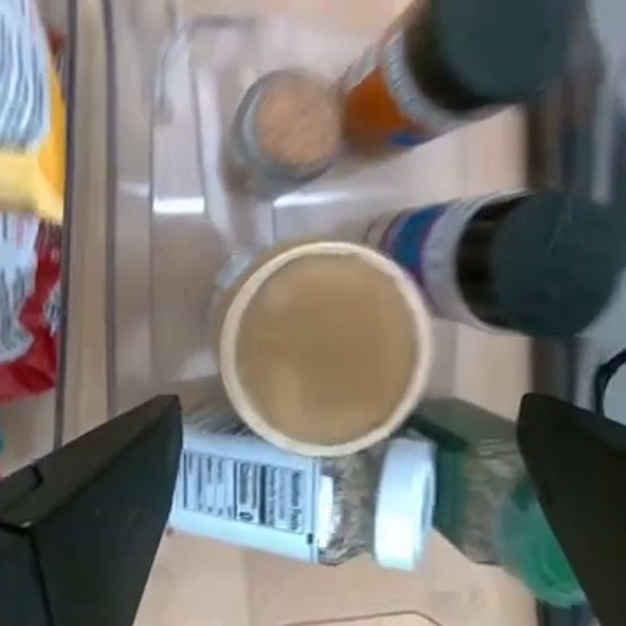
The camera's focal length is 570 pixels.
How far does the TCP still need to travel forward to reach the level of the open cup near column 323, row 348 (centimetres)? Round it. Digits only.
4
